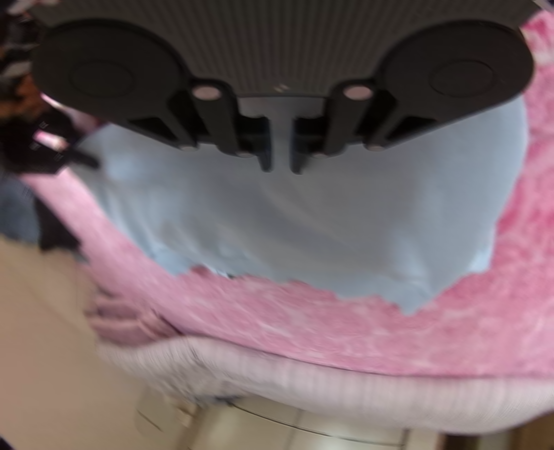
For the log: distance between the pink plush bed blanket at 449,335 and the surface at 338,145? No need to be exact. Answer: approx. 43 centimetres
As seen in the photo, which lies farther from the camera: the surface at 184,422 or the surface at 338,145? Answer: the surface at 184,422
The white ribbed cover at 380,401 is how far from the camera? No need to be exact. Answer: approx. 53 centimetres
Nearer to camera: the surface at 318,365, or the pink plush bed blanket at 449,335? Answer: the pink plush bed blanket at 449,335
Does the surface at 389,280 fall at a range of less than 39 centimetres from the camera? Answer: yep
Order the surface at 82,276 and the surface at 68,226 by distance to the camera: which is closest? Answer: the surface at 68,226
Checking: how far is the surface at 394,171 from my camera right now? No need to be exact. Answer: approx. 15 centimetres
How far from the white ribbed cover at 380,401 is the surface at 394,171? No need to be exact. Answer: approx. 64 centimetres
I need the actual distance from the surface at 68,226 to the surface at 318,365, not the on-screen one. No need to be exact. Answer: approx. 84 centimetres
